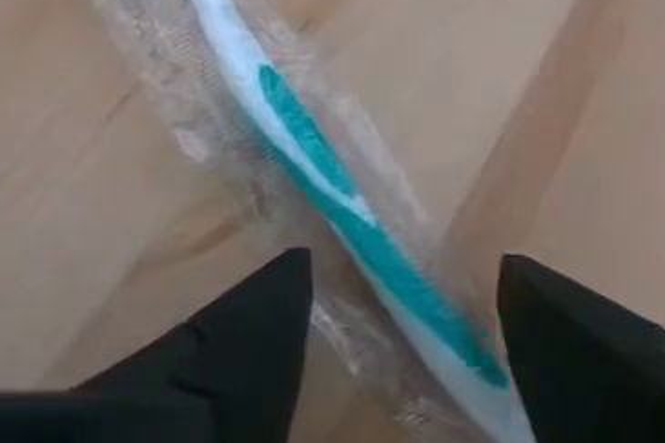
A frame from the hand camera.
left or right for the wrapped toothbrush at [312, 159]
left

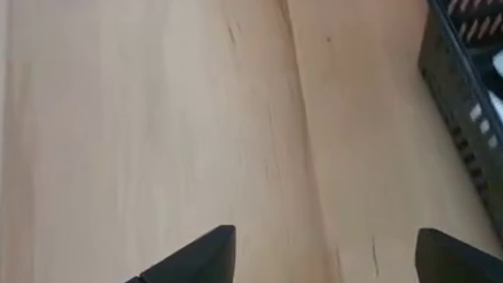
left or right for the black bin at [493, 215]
right

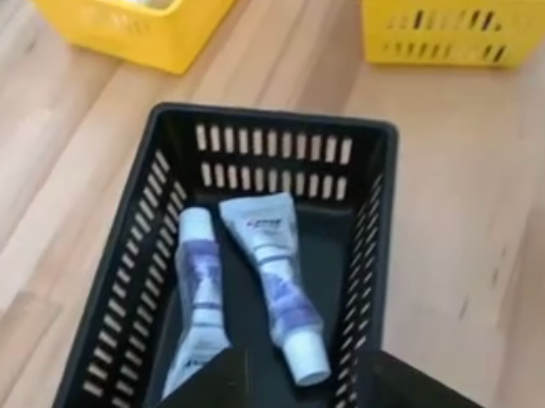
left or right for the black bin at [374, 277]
right

